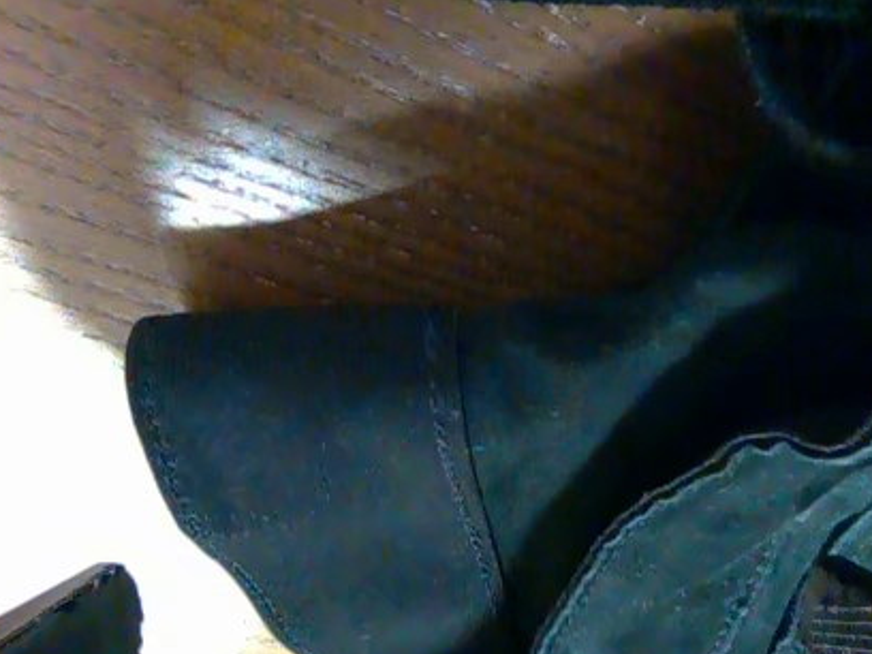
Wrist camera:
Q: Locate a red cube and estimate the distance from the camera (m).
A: The camera can't see the red cube from here.
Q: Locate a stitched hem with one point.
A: (449, 424)
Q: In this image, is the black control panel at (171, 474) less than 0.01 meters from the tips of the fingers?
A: I can't tell, because I don't see any black control panel.
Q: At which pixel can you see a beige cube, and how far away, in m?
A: This photo doesn't show any beige cube.
